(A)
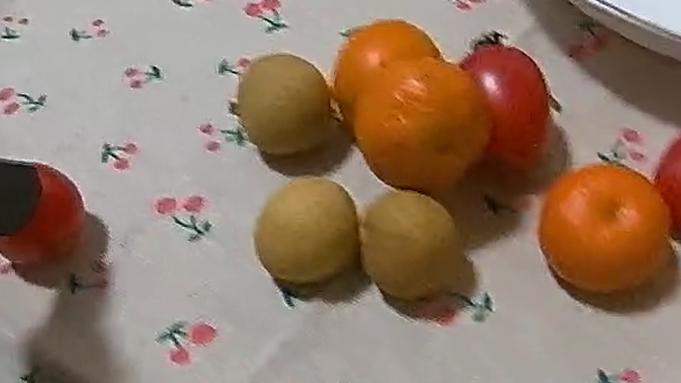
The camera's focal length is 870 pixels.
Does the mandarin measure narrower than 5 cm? yep
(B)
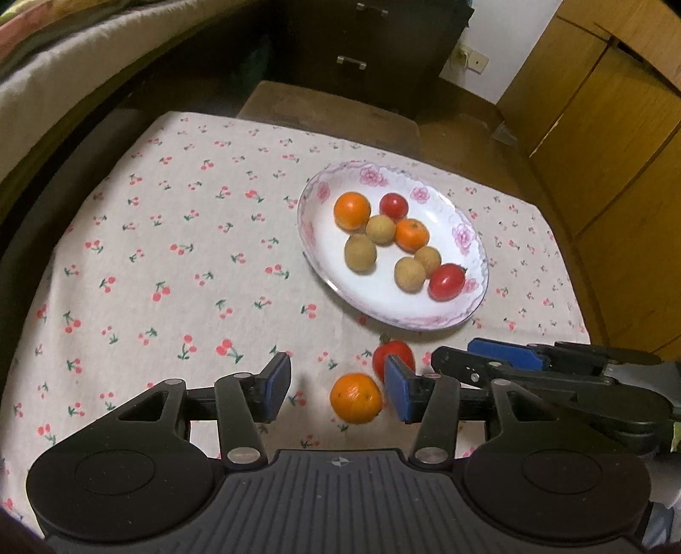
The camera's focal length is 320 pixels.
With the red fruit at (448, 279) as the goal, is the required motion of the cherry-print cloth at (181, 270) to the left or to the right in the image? right
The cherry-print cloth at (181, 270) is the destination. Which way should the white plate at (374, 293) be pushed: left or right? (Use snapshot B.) left
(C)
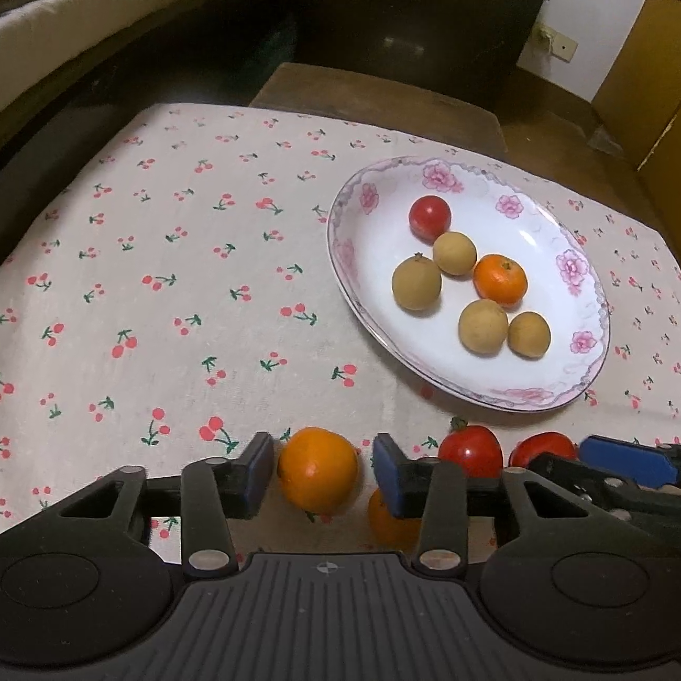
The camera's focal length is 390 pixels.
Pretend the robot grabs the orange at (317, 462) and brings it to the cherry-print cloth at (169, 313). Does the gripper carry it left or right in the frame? left
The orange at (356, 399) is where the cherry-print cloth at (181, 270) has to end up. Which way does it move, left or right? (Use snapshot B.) right
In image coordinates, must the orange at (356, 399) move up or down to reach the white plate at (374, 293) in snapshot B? up
